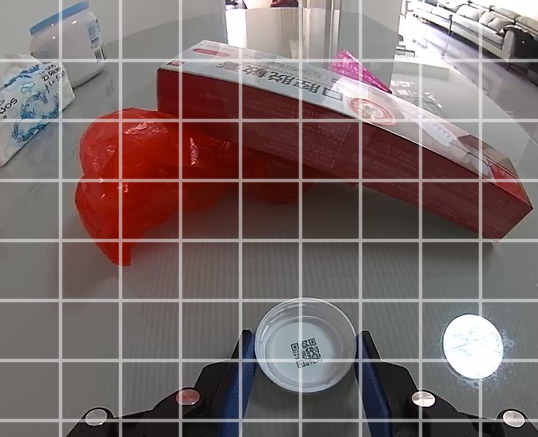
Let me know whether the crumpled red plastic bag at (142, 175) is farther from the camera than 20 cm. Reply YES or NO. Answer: NO
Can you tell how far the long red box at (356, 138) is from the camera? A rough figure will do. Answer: 13 cm
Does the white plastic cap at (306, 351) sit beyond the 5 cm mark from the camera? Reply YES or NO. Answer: YES
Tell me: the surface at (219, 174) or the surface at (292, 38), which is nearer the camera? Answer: the surface at (219, 174)
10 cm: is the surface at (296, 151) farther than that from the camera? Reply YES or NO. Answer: YES
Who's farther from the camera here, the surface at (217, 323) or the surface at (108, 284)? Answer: the surface at (108, 284)
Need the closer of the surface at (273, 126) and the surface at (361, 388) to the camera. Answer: the surface at (361, 388)
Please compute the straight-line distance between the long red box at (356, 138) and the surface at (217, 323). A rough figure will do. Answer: 10 cm
